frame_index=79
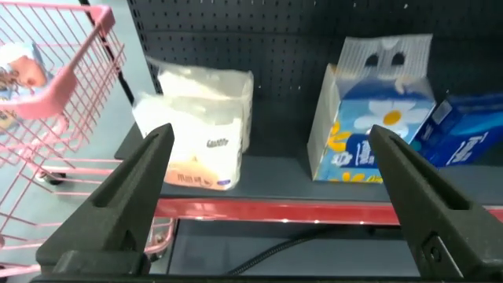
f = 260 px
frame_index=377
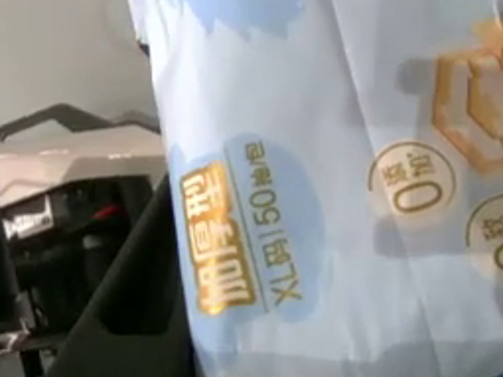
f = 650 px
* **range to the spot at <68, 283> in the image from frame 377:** 97.4 centimeters
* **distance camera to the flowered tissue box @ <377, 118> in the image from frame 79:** 37.7 centimeters
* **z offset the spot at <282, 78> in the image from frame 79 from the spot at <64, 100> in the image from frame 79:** 25.5 centimeters
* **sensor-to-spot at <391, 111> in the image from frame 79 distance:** 36.8 centimeters
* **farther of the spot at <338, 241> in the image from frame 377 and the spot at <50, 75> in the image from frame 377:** the spot at <50, 75> in the image from frame 377
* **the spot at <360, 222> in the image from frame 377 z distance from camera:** 8.0 centimeters
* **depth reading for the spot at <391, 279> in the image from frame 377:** 8.0 centimeters
